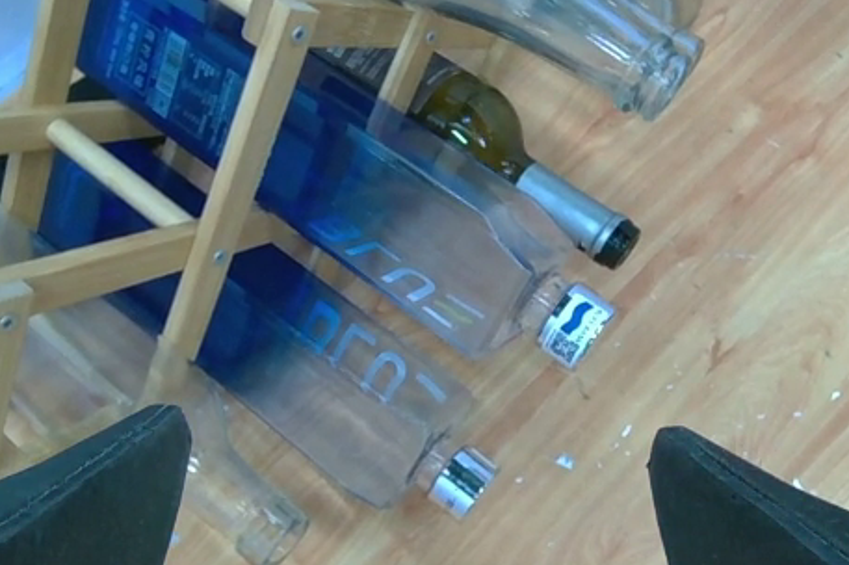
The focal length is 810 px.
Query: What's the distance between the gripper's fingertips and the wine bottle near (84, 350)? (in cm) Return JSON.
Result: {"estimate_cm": 24}
